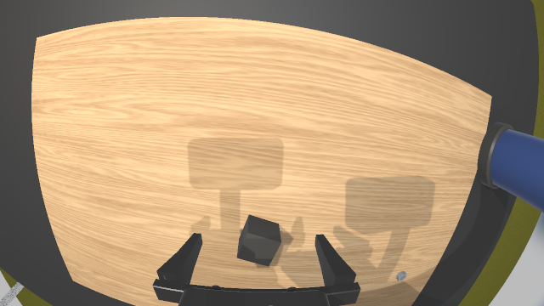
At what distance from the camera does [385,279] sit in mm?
242

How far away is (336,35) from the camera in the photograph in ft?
0.547

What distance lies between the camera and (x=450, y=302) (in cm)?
29.4

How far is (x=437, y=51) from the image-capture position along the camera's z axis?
17.3 centimetres

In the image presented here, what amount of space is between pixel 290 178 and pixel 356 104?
87 mm

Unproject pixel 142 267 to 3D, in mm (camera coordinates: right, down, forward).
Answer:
(-156, 137, 217)

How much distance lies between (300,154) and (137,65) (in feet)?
0.537

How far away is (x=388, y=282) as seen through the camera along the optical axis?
24.5 centimetres

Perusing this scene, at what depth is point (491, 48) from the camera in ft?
0.560

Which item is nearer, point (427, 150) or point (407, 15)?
point (407, 15)

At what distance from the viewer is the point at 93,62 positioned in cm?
15.7

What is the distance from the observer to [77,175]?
0.184 metres

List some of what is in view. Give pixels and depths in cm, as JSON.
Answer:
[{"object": "block", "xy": [258, 240], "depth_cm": 17.7}, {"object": "nut", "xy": [401, 276], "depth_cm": 23.6}]

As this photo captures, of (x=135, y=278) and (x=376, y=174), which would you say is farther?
(x=135, y=278)

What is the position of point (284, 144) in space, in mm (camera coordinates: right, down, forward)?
(10, -7, 188)

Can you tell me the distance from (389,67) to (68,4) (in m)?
0.340

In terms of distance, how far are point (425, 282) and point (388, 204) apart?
0.196 m
